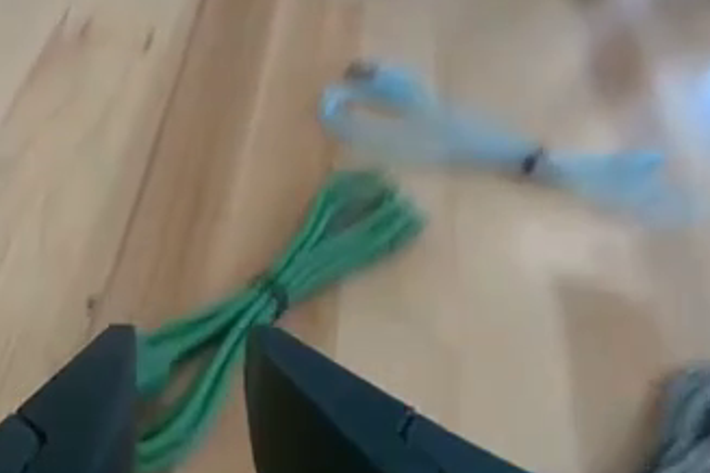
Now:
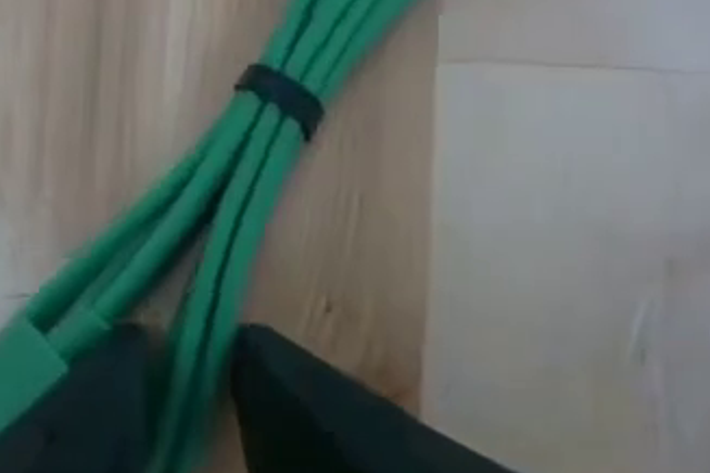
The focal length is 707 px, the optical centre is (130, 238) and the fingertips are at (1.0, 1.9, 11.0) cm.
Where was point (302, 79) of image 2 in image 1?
[285, 285]
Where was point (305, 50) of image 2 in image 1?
[288, 273]
